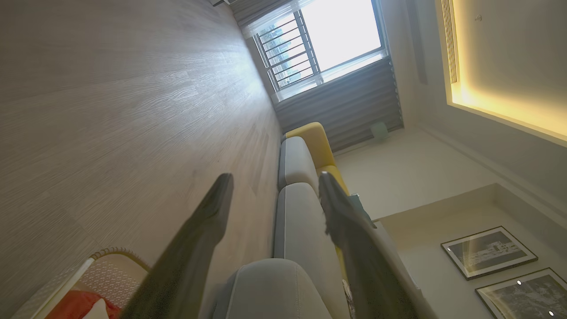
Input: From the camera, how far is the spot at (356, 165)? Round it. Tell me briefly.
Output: Looks like 3.4 metres.
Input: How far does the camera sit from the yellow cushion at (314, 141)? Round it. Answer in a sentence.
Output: Its depth is about 3.0 metres.
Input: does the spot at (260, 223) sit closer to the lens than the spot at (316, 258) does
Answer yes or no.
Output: no
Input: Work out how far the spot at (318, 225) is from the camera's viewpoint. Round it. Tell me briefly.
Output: Estimated at 1.4 metres.
